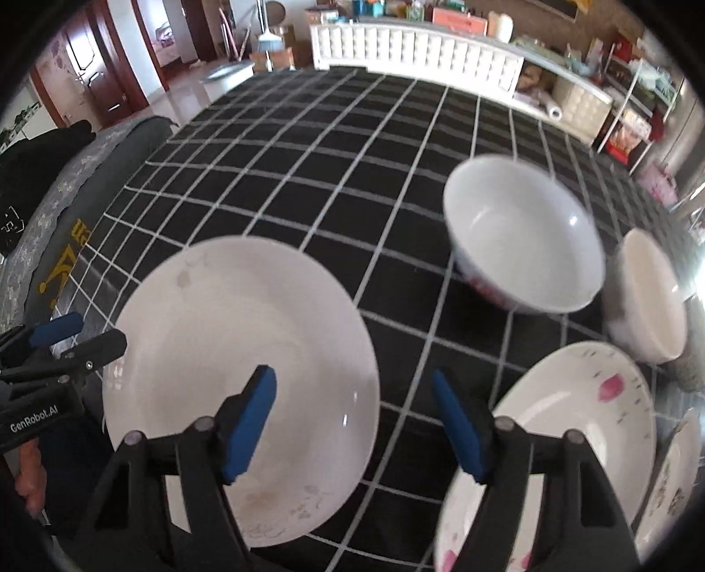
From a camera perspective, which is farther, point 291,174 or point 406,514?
point 291,174

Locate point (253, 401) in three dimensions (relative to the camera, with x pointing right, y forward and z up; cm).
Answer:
(-3.6, 8.6, -3.7)

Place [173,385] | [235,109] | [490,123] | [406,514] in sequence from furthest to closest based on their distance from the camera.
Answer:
[235,109]
[490,123]
[173,385]
[406,514]

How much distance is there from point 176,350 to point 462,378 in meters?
0.17

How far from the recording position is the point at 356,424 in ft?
0.35

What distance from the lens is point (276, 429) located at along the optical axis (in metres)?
0.13

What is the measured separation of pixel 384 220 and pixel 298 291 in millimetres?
92

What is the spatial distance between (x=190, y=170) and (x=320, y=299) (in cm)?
24.2

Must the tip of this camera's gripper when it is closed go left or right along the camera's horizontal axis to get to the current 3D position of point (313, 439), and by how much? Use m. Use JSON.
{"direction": "left", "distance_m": 0.021}

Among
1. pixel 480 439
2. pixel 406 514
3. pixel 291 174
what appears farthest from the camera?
pixel 291 174

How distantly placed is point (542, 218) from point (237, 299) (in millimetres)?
208

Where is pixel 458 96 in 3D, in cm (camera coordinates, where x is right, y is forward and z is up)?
(15.0, 28.7, 29.2)

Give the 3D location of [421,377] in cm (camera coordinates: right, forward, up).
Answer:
(3.9, 14.6, -4.5)

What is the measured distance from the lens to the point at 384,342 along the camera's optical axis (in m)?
0.15

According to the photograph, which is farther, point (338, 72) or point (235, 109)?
point (338, 72)

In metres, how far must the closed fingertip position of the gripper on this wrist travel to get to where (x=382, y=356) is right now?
0.03

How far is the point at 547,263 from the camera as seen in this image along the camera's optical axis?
15.1 centimetres

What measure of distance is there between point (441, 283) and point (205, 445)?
157 mm

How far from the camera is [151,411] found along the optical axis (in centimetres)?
12.6

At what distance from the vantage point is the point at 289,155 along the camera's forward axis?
0.23 metres

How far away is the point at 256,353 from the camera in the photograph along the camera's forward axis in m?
0.14

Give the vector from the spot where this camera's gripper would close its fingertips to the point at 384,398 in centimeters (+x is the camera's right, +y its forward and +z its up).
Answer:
(1.6, 1.3, -1.9)

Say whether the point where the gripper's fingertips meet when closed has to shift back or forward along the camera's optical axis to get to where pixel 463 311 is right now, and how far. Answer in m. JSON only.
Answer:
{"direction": "forward", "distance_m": 0.032}

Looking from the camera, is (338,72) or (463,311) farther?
(338,72)

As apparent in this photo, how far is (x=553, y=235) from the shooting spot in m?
0.15

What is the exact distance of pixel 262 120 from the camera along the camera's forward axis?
26.6cm

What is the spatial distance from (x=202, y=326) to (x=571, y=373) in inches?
8.77
